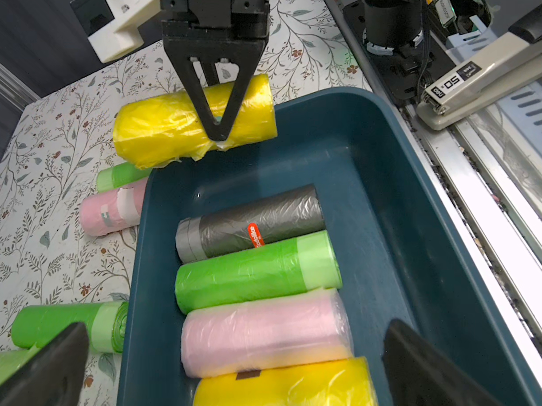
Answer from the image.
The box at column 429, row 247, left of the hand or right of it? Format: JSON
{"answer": "right"}
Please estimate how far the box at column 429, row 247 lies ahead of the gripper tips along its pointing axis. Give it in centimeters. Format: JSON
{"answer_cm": 10.5}
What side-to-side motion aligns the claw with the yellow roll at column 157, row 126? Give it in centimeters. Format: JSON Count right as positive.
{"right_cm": -6.0}
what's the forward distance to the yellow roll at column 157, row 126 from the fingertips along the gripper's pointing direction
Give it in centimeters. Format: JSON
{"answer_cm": 16.3}
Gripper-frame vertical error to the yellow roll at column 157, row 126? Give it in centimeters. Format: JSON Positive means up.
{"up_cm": 0.7}
